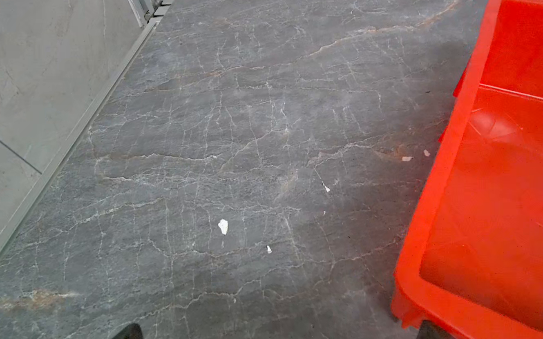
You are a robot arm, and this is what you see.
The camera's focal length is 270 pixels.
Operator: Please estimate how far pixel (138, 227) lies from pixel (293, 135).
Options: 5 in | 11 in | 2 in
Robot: 5 in
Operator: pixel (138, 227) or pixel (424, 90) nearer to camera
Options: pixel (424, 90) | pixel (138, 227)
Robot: pixel (138, 227)
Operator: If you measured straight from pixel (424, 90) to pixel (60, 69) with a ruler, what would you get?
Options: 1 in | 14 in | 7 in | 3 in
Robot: 14 in
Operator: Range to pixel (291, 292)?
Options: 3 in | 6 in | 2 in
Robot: 6 in
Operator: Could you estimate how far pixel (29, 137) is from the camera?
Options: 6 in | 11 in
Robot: 11 in
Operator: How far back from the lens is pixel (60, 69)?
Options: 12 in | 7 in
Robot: 12 in
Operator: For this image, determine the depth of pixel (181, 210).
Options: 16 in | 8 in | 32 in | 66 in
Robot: 8 in
